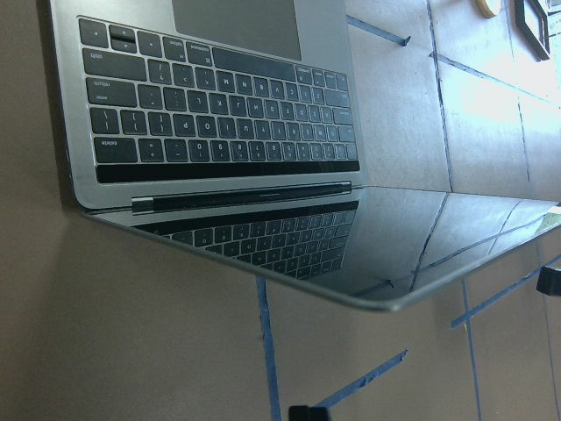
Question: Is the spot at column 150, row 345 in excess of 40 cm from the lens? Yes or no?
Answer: no

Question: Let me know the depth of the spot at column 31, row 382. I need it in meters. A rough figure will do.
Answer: 0.22 m

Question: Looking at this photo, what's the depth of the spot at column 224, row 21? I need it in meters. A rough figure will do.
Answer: 0.33 m

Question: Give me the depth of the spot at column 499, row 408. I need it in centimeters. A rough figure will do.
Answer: 67 cm

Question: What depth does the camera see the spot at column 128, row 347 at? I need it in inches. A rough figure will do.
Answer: 10 in

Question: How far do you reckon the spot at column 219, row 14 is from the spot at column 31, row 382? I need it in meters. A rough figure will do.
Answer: 0.29 m

